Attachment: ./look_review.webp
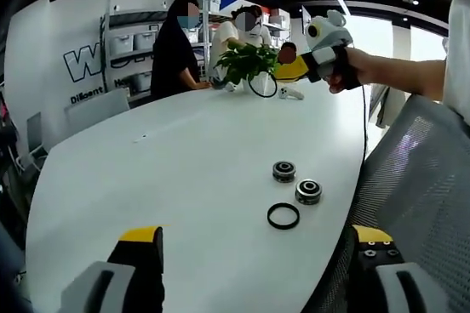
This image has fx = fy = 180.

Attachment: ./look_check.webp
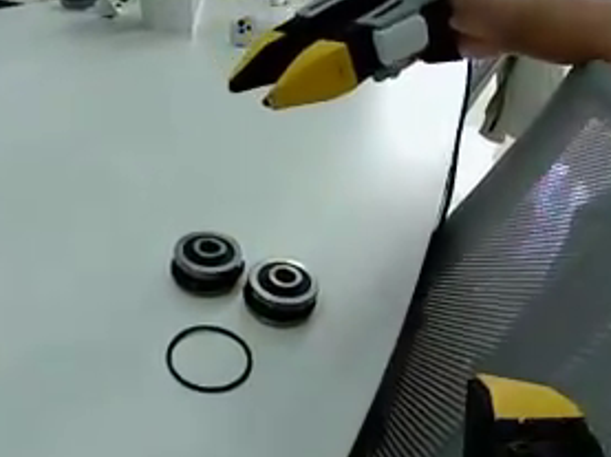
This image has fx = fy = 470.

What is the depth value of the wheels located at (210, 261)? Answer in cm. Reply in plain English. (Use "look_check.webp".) It's 26.9 centimeters away.
